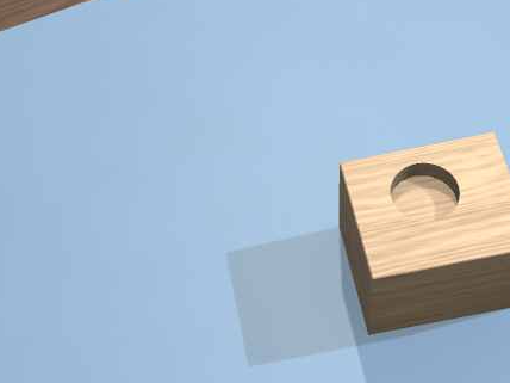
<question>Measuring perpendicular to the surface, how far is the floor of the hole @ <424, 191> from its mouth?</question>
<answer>1 centimeter.</answer>
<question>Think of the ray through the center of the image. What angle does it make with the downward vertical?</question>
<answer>30 deg.</answer>
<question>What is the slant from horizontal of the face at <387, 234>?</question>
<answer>0 deg.</answer>
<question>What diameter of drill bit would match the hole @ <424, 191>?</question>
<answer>3 centimeters.</answer>
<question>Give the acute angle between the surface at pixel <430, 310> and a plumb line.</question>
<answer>0 deg.</answer>
